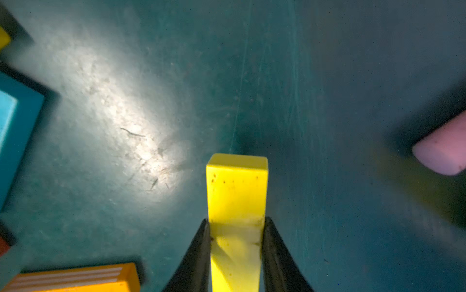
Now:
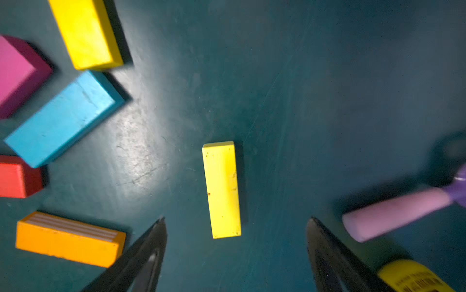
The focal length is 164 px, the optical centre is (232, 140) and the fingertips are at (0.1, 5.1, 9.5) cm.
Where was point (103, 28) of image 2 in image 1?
out of view
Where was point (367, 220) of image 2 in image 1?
[457, 141]
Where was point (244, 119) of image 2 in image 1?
[228, 57]
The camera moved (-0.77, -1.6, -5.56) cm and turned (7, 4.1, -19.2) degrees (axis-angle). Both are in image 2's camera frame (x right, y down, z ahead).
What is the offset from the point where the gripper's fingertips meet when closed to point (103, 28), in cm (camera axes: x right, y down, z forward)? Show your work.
Same point in image 1: out of view, so can't triangulate
Estimated depth ≈ 12.6 cm
Right of the camera ≈ -10.0 cm
Down from the camera ≈ -8.0 cm
Offset = (right, down, depth) - fingertips = (-10.0, -8.0, 12.6) - (0.1, 5.1, 9.5) = (-10.1, -13.1, 3.1) cm
Between the fingers? no
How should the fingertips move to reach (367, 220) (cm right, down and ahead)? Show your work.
Same point in image 1: (457, 141)
Lens distortion: small
Without the rotation = (457, 141) rotated by (-7, -4.1, 19.2) degrees = (418, 228)
Disparity in x = 418 - 367 = 51 px
Pixels from centre = 418 - 232 = 186 px
Depth = (focal length * move right - pixels from centre * move ahead) / disparity = (164 * (-0.77) - 186 * (-5.56)) / 51 = (-126.28 - (-1034.16)) / 51 = 907.88 / 51 = 17.8 cm
Right of the camera ≈ 14.7 cm
Down from the camera ≈ 8.1 cm
Offset = (right, down, depth) - fingertips = (14.7, 8.1, 17.8) - (0.1, 5.1, 9.5) = (14.6, 3.0, 8.3) cm
Between the fingers? no
